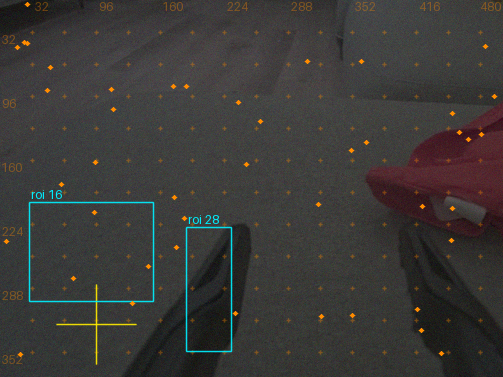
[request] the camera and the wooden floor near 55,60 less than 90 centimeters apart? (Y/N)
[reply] N
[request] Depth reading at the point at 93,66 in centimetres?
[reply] 181.2 centimeters
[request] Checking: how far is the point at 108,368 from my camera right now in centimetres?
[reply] 20.2 centimeters
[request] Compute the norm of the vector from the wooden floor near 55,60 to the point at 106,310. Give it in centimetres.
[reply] 196.9 centimeters
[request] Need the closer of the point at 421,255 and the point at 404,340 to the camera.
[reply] the point at 421,255
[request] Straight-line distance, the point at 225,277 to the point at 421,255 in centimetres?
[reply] 4.5 centimeters
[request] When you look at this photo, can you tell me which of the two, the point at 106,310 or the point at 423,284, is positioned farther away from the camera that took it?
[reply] the point at 106,310
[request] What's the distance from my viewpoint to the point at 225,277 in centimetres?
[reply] 8.5 centimeters
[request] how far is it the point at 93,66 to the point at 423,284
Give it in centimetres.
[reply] 195.1 centimeters
